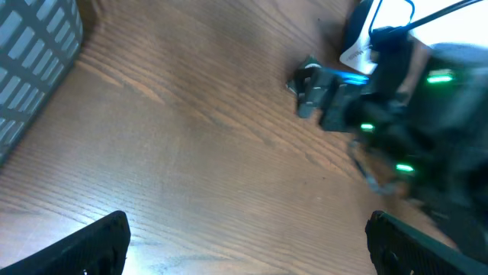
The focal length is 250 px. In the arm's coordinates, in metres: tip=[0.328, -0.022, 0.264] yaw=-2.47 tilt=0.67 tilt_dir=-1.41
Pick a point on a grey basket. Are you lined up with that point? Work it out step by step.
Grey basket: pixel (41, 26)
Where the gripper would land if it went straight down: (175, 182)
Error right in the picture: about -0.124 m
Error up in the picture: about 0.135 m
Picture right, in the arm's axes = (cos(yaw), sin(yaw)) = (cos(-2.47), sin(-2.47)) = (-0.783, -0.622)
Picture up, in the arm's axes = (-sin(yaw), cos(yaw)) = (0.622, -0.783)
Move = error right * picture right + error up * picture up = -0.124 * (-0.783, -0.622) + 0.135 * (0.622, -0.783) = (0.181, -0.029) m
Goal = tip + move = (0.328, -0.022) + (0.181, -0.029) = (0.509, -0.051) m
Length of the move = sqrt(0.181^2 + (-0.029)^2) = 0.183 m
Lined up (within 0.02 m)? 0.183 >= 0.02, so no
